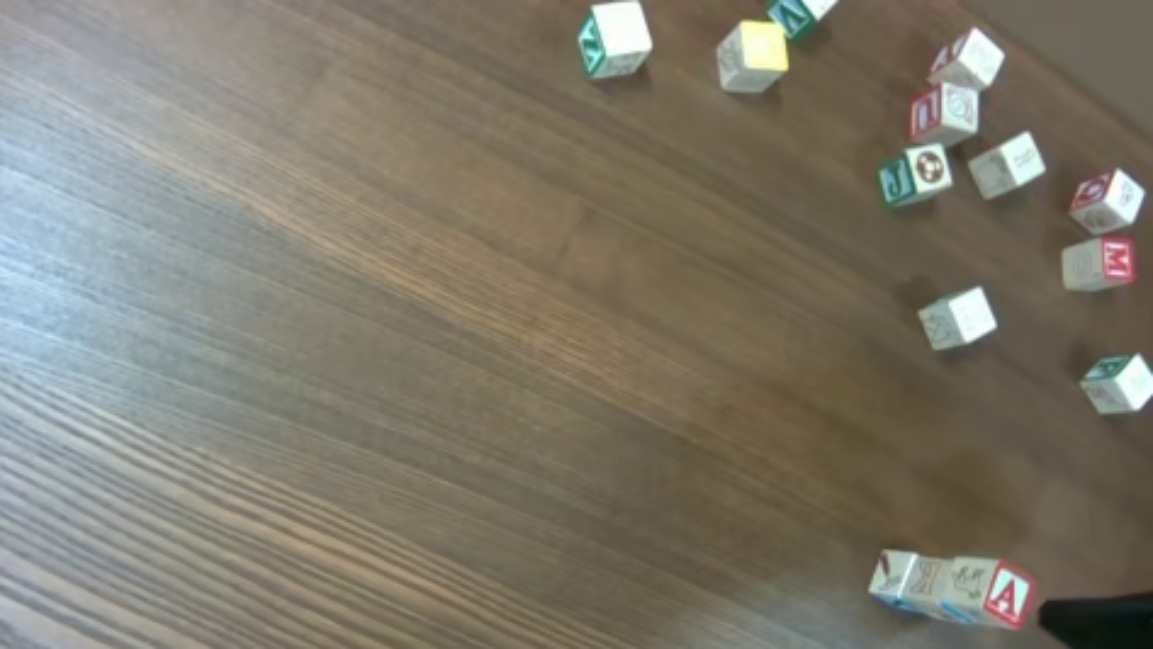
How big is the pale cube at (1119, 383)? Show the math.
Real span ≈ 4.0 cm
Opposite edges: (1105, 360), (1136, 410)
Span in the image = √((1136 − 1105)² + (410 − 360)²) = 59 px
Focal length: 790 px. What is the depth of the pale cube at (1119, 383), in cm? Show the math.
Depth = focal length × real span ÷ span in the image = 790 × 4.0 ÷ 59 = 53.6 cm
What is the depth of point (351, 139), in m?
0.434
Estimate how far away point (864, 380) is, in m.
0.518
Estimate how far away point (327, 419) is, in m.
0.419
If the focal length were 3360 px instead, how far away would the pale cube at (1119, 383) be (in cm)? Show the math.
Depth = focal length × real span ÷ span in the image = 3360 × 4.0 ÷ 59 = 227.8 cm
